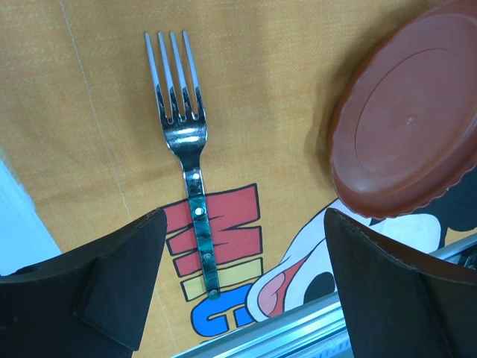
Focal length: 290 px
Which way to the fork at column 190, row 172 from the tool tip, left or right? Left.
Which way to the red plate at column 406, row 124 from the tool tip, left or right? Right.
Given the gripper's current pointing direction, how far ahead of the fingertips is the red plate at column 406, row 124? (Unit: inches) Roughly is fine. 4 inches.
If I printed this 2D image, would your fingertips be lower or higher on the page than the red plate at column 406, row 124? Lower.
